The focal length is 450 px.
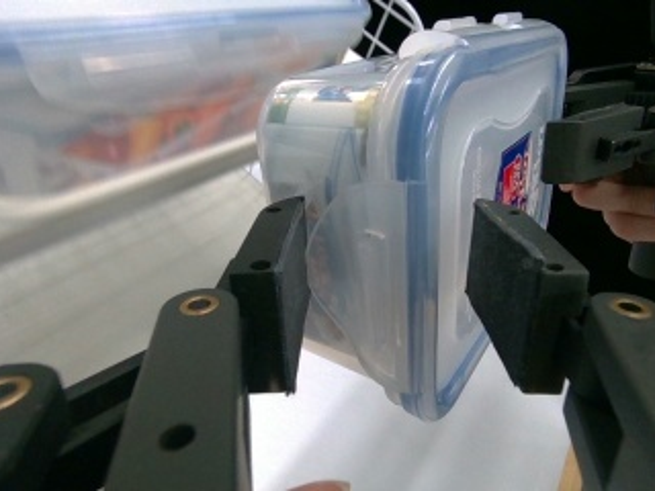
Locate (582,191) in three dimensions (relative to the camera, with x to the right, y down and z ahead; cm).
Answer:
(13.9, -3.0, 23.2)

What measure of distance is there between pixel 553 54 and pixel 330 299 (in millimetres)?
125

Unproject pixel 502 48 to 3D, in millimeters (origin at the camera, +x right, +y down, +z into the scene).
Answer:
(48, -55, 119)

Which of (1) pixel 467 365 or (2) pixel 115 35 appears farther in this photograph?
(1) pixel 467 365

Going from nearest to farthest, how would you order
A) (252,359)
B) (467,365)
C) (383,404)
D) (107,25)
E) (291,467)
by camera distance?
(252,359) < (107,25) < (467,365) < (291,467) < (383,404)

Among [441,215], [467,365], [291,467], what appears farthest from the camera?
[291,467]

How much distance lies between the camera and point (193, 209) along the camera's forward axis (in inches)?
17.45

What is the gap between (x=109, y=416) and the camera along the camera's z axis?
0.07 metres

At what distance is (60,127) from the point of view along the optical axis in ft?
0.46

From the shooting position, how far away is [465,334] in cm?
15.6

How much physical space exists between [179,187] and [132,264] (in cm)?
20.5

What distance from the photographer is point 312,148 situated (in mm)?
117

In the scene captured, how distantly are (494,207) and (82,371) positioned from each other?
0.31 meters

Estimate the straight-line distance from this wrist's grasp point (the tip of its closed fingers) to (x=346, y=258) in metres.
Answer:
0.02

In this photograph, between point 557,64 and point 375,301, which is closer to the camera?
point 375,301

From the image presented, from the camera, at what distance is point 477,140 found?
12.1cm

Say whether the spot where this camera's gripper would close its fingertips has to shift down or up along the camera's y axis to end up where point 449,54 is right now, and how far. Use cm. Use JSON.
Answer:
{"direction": "up", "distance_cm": 3.8}

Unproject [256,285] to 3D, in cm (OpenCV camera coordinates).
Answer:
(-1.3, 0.7, 8.2)

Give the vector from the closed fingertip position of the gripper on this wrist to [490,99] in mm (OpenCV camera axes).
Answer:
(33, -37, 15)

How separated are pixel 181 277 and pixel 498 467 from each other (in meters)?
0.33

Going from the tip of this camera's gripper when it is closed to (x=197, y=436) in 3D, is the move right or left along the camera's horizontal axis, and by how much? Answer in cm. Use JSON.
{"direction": "left", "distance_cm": 2.8}

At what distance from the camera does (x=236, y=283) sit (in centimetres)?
8.2

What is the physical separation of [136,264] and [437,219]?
33.3 centimetres

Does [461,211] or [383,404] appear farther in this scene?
[383,404]

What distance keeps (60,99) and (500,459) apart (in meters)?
0.42

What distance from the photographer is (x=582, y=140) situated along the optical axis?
15.4cm

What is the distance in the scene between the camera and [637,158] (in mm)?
169
